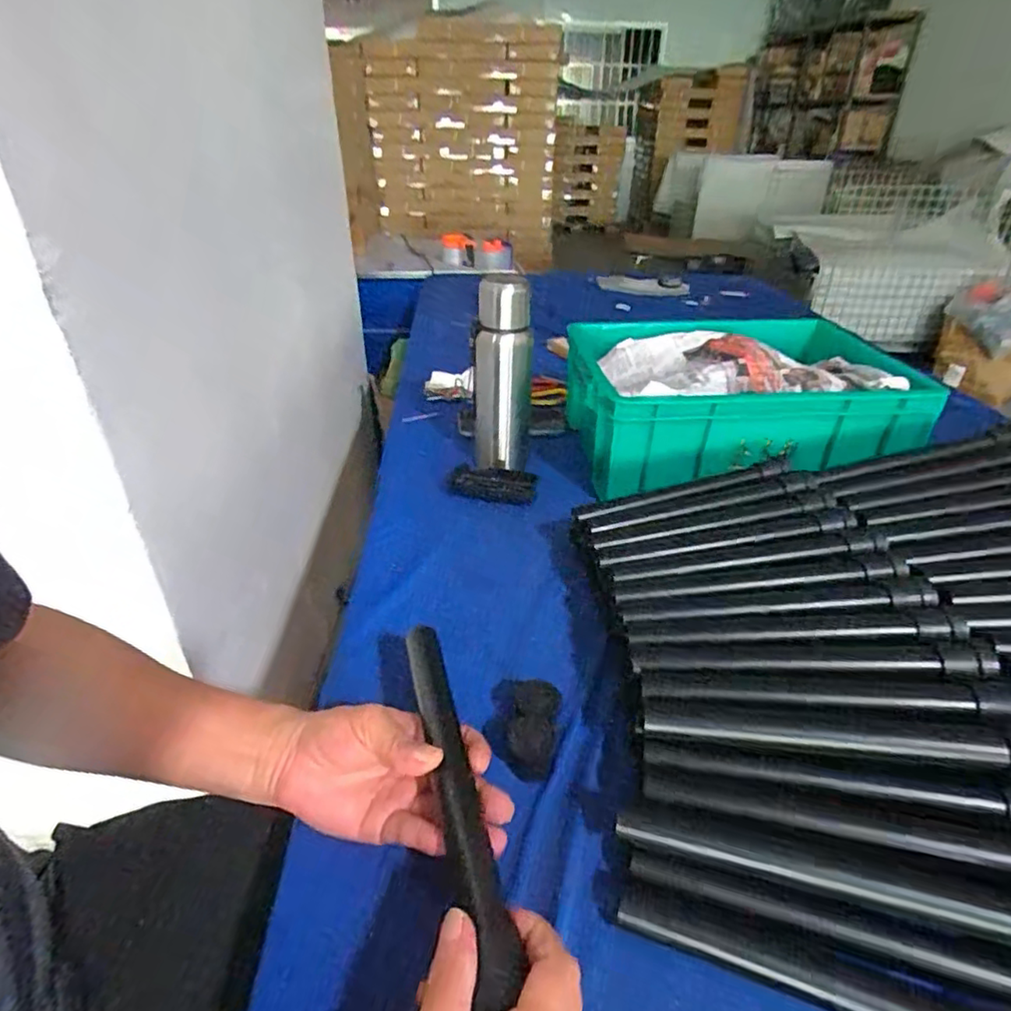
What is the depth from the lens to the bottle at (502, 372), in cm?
77.7
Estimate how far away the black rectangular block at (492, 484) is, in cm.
77.7
